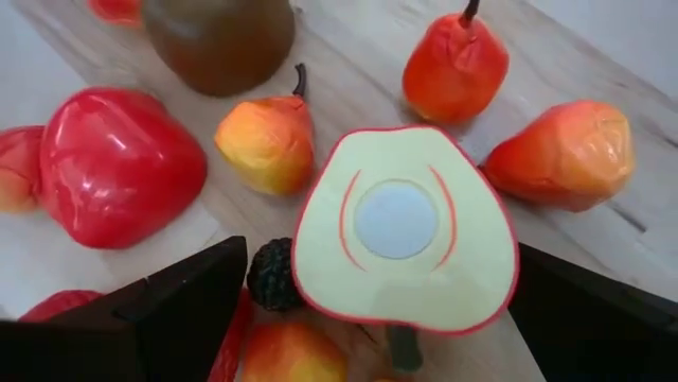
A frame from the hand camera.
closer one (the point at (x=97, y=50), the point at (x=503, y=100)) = point at (x=503, y=100)
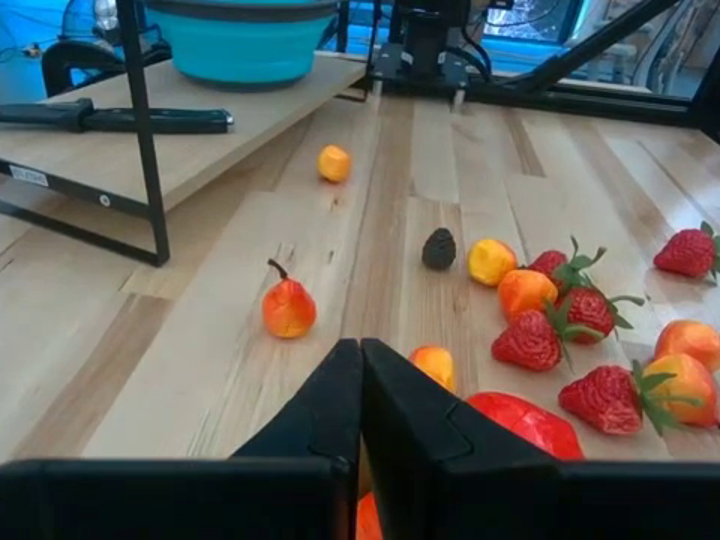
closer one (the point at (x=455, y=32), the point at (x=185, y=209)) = point at (x=185, y=209)
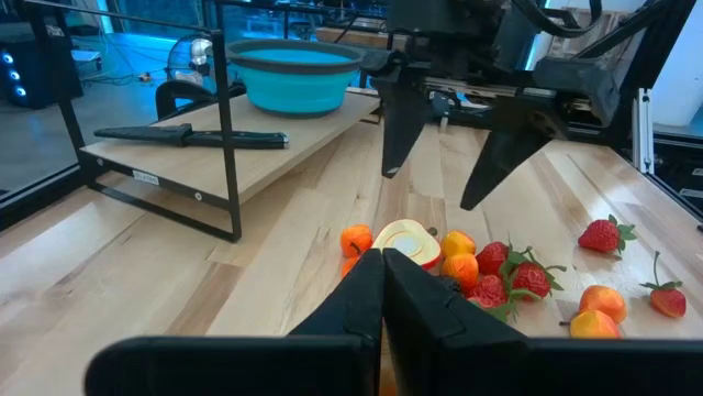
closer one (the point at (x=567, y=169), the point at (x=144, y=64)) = point at (x=567, y=169)
